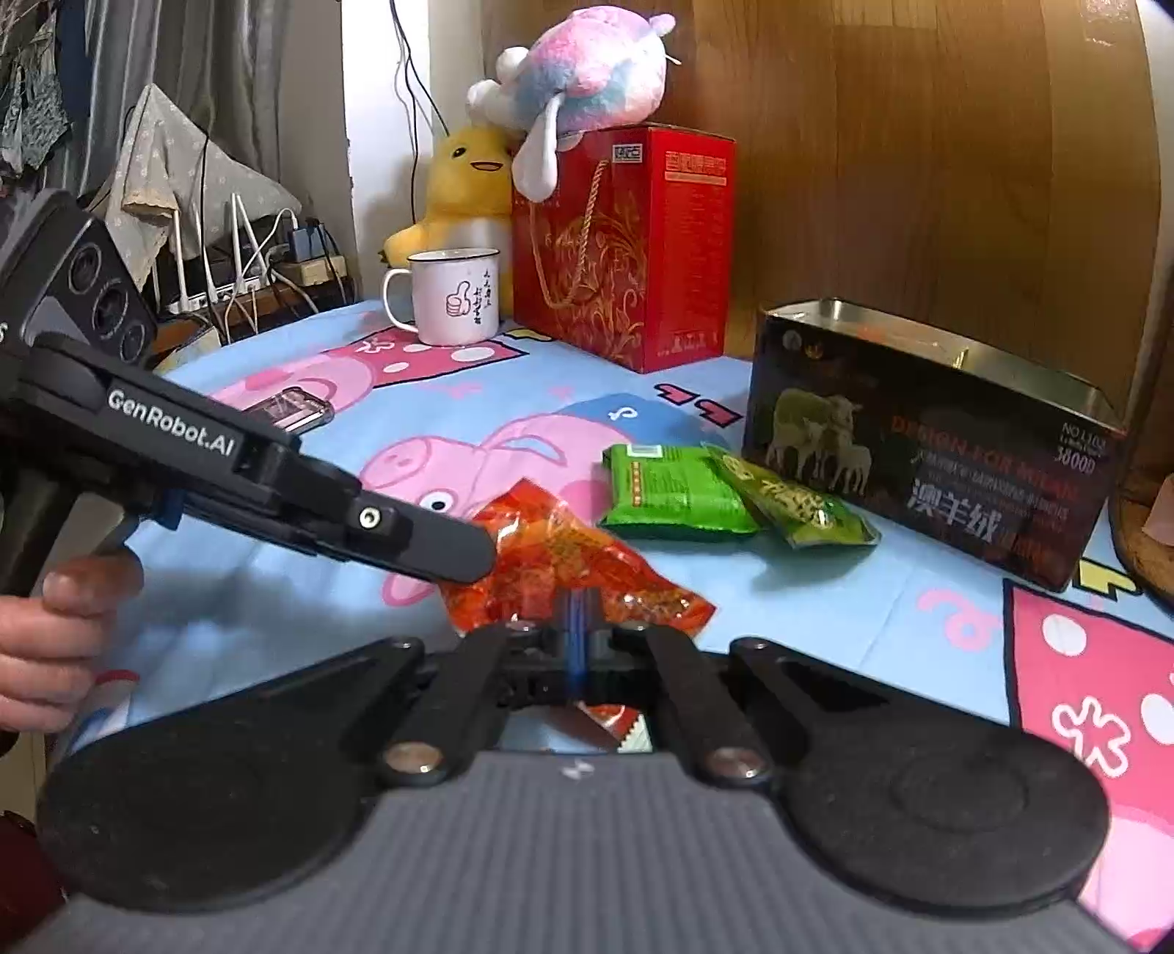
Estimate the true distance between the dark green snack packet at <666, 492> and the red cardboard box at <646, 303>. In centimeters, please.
21.9 centimeters
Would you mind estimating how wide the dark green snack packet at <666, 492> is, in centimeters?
5.6 centimeters
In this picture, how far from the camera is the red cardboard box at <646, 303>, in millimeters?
406 millimeters
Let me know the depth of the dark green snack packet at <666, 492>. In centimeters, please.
23.6 centimeters
